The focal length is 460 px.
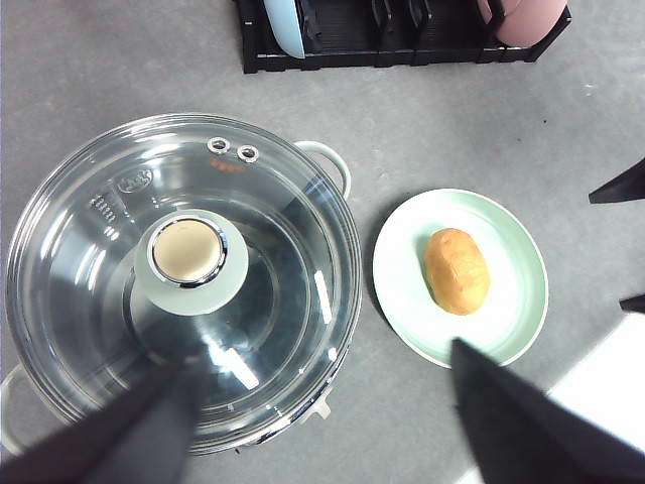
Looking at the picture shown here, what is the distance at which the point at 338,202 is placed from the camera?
37.2 cm

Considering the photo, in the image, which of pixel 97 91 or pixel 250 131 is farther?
pixel 97 91

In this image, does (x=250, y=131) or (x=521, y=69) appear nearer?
(x=250, y=131)

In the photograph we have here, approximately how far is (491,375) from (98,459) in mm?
68

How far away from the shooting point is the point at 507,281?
53.5 cm

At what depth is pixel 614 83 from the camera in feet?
2.193

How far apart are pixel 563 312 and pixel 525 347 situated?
0.276 ft

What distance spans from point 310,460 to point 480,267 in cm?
25.3

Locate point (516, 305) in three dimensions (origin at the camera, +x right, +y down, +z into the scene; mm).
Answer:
(208, 73, 527)

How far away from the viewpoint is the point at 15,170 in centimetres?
46.6

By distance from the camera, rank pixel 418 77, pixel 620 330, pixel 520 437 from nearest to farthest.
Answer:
1. pixel 520 437
2. pixel 620 330
3. pixel 418 77

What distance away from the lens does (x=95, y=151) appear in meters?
0.336

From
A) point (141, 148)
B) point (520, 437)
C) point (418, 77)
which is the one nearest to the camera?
point (520, 437)

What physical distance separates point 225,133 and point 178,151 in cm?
3.9

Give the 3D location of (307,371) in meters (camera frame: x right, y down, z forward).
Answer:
(-0.020, 0.097, 0.339)

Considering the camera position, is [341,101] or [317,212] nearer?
[317,212]

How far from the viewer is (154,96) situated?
20.50 inches

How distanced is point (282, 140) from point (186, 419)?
305 millimetres

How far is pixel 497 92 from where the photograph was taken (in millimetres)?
622

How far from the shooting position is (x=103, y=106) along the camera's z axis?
50.5cm

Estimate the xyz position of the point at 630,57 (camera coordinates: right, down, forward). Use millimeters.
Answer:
(445, -277, 692)

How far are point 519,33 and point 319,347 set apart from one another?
18.62 inches

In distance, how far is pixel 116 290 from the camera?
15.94 inches
